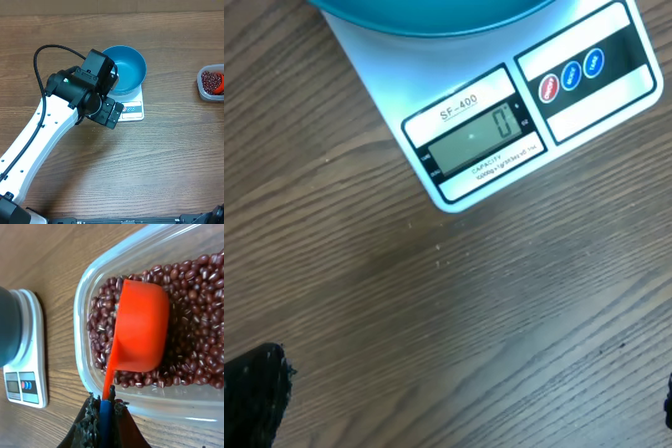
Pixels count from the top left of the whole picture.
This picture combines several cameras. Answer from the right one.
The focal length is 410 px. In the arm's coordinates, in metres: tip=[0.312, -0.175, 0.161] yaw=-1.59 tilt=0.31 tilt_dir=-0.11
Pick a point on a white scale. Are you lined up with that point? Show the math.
White scale: at (523, 115)
Where the gripper would land: (477, 239)
Offset right in the image: about 0.027 m
Offset up in the image: about 0.076 m
Image right, in the arm's axes = (cos(yaw), sin(yaw)) = (cos(-1.59), sin(-1.59)) = (-0.019, -1.000)
Image up, in the arm's axes = (-sin(yaw), cos(yaw)) = (1.000, -0.019)
Move = offset right * image right + offset up * image up = 0.027 * (-0.019, -1.000) + 0.076 * (1.000, -0.019) = (0.075, -0.028) m
Target = tip + move = (0.312, -0.175) + (0.075, -0.028) = (0.387, -0.203) m
Distance to move = sqrt(0.075^2 + (-0.028)^2) = 0.080 m
Lined up (within 0.02 m)? 0.080 >= 0.02, so no
